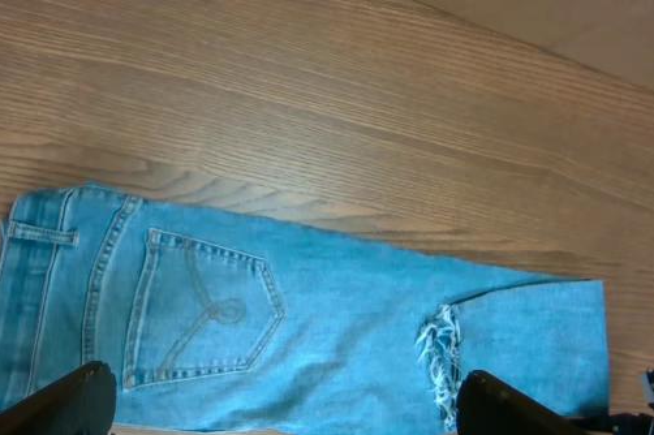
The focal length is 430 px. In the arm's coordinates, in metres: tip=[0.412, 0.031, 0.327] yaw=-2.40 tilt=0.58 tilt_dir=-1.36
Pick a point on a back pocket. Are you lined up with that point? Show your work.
Back pocket: pixel (207, 313)
Spot straight below the gripper: (181, 280)
Error right in the image ≈ 0.026 m
Error up in the image ≈ -0.032 m
Image right, in the arm's axes = (cos(yaw), sin(yaw)) = (cos(-2.40), sin(-2.40)) = (-0.737, -0.675)
Image up, in the arm's axes = (-sin(yaw), cos(yaw)) = (0.675, -0.737)
Move = error right × image right + error up × image up = 0.026 × (-0.737, -0.675) + (-0.032) × (0.675, -0.737) = (-0.041, 0.006) m
New position = tip + move = (0.412, 0.031) + (-0.041, 0.006) = (0.371, 0.037) m
Distance to move = √((-0.041)² + 0.006²) = 0.041 m
Lined up (within 0.02 m)? 0.041 ≥ 0.02, so no
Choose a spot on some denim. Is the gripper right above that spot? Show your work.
Denim: pixel (304, 331)
Spot straight below the gripper: (181, 280)
Error right in the image ≈ 0.127 m
Error up in the image ≈ -0.055 m
Image right, in the arm's axes = (cos(yaw), sin(yaw)) = (cos(-2.40), sin(-2.40)) = (-0.737, -0.675)
Image up, in the arm's axes = (-sin(yaw), cos(yaw)) = (0.675, -0.737)
Move = error right × image right + error up × image up = 0.127 × (-0.737, -0.675) + (-0.055) × (0.675, -0.737) = (-0.131, -0.045) m
New position = tip + move = (0.412, 0.031) + (-0.131, -0.045) = (0.281, -0.014) m
Distance to move = √((-0.131)² + (-0.045)²) = 0.139 m
Lined up (within 0.02 m)? 0.139 ≥ 0.02, so no
